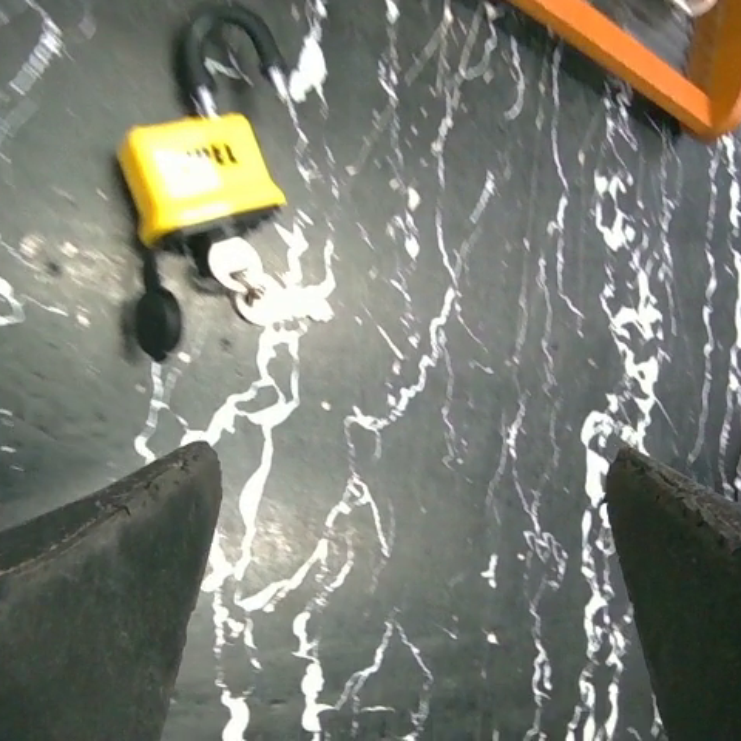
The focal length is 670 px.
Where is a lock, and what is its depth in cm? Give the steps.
Position in the image: (204, 192)
Opposite edges: (125, 181), (274, 181)
Span in pixels = 274 - 125 = 149 px
Actual span: about 4.9 cm
Depth = focal length * actual span / span in pixels = 670 * 4.9 / 149 = 22.0 cm
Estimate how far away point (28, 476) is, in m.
0.22
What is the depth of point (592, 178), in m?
0.36
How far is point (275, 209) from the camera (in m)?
0.24
